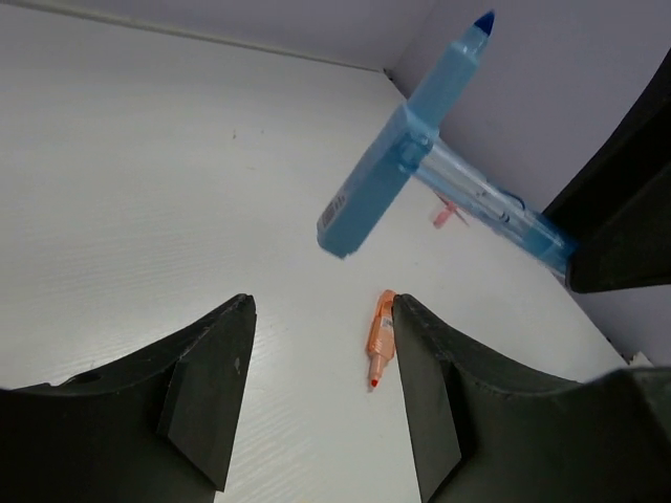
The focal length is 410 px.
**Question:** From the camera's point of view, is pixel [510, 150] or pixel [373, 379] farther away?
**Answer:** Pixel [510, 150]

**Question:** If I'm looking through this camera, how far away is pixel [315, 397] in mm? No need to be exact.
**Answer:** 329 mm

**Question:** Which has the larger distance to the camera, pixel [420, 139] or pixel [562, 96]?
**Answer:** Pixel [562, 96]

